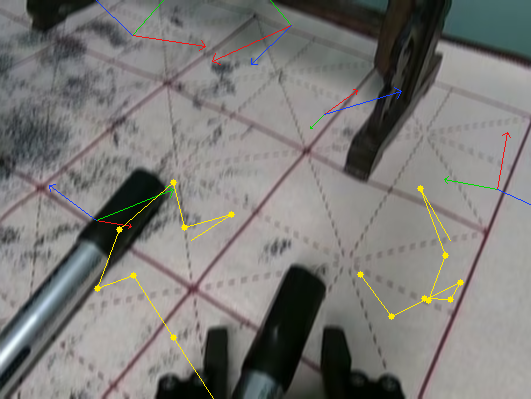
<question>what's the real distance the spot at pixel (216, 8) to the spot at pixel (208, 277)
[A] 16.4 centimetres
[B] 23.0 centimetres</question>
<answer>B</answer>
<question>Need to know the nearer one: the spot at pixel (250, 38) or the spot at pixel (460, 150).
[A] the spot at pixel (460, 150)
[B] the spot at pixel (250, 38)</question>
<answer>A</answer>
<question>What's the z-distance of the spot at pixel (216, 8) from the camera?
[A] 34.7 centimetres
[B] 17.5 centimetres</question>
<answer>A</answer>
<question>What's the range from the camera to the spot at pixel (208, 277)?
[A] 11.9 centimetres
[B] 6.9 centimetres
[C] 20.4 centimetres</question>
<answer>C</answer>
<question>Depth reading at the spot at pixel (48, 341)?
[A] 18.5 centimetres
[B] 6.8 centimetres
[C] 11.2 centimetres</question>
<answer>A</answer>
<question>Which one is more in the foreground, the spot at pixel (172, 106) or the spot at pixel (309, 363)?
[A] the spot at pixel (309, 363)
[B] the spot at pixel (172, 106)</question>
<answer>A</answer>
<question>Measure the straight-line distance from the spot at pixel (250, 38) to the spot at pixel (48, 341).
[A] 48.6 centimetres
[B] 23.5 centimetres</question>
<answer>B</answer>
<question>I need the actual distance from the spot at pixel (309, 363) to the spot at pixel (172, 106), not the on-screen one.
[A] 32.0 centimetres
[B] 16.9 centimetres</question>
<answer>B</answer>
